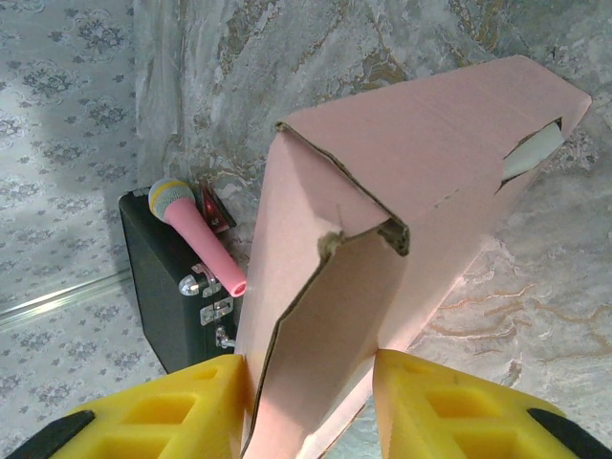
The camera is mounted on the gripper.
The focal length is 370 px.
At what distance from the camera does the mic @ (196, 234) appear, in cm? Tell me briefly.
From the lens, the mic @ (196, 234) is about 40.3 centimeters away.

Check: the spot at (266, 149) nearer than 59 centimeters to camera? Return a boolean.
true

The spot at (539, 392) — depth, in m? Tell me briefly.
In this image, the depth of the spot at (539, 392) is roughly 0.186 meters.

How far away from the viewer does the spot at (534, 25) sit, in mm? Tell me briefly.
The distance between the lens and the spot at (534, 25) is 141 millimeters.

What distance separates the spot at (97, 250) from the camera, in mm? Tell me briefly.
The range from the camera to the spot at (97, 250) is 746 millimeters.

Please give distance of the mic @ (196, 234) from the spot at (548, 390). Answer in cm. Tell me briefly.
The segment joining the mic @ (196, 234) and the spot at (548, 390) has a length of 33.3 centimeters.

